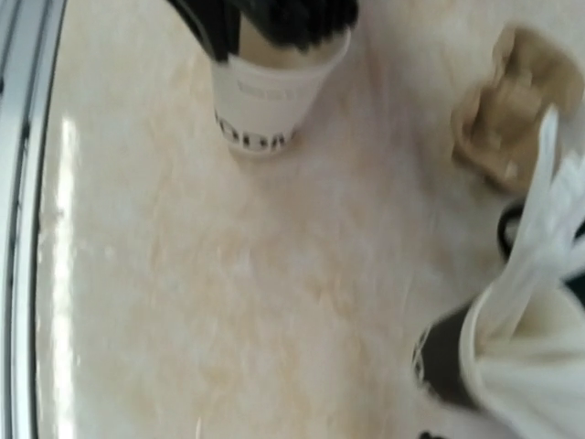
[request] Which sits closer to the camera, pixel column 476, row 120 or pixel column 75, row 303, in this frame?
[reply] pixel column 75, row 303
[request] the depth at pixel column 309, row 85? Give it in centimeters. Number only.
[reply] 26.4
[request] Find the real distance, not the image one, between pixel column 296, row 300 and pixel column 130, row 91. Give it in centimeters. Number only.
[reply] 22.0
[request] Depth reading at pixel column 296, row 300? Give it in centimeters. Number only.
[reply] 33.4
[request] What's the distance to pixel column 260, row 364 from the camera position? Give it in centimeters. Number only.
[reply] 31.3
